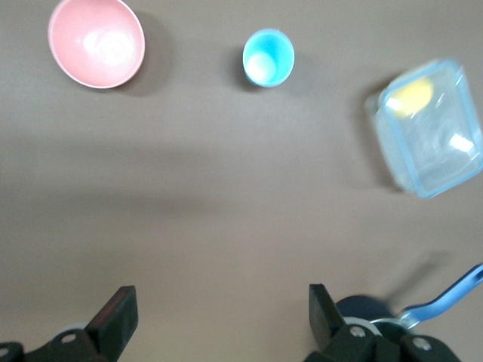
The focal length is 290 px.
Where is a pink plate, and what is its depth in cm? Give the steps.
Position in the image: (96, 35)
Edges: (49, 44), (144, 44)
Apparent span = 144 − 49 = 95 px
Actual span ≈ 14.0 cm
Distance = focal length × actual span / apparent span = 290 × 14.0 / 95 = 42.7 cm
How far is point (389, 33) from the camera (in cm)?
50.1
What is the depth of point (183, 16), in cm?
47.3
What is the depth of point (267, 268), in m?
0.572
